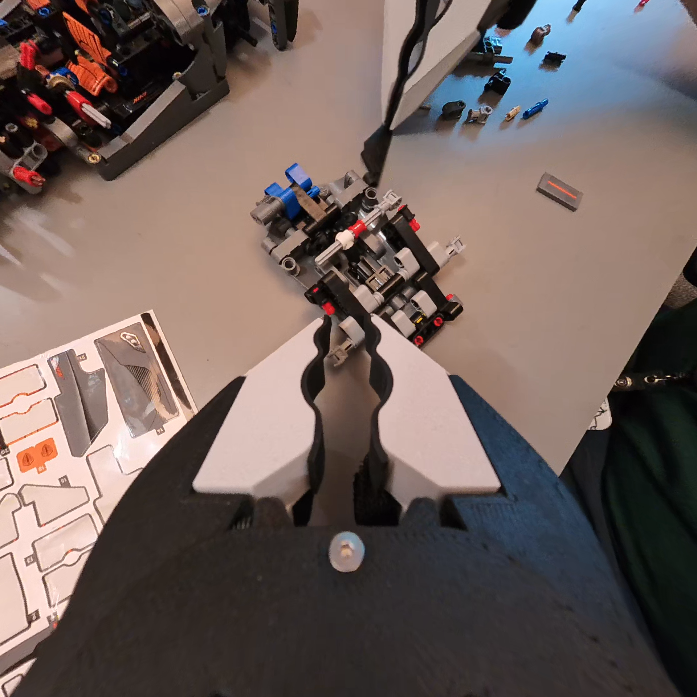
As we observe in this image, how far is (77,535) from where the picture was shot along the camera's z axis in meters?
0.13

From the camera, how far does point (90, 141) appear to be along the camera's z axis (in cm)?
16.0

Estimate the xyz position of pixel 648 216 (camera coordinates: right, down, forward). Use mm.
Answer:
(225, -99, 220)

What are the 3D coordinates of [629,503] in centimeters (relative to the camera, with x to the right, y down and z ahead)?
(18.4, 10.1, 19.1)

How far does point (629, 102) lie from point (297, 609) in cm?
40.1

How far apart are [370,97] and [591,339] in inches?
8.97

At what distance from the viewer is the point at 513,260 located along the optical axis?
19.6cm

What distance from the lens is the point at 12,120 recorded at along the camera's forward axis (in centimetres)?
14.5

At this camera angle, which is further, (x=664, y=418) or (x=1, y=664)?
(x=664, y=418)

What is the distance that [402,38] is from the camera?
169mm

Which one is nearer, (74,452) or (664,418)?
(74,452)

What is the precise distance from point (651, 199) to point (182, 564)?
348mm

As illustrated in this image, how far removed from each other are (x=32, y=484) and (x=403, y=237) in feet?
0.70

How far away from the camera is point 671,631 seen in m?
0.17

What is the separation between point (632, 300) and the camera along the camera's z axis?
0.20 metres

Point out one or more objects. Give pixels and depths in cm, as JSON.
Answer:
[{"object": "grey connector", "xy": [352, 329], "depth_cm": 15.1}, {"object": "sticker sheet", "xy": [75, 433], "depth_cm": 14.1}]

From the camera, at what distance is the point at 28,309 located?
0.15m
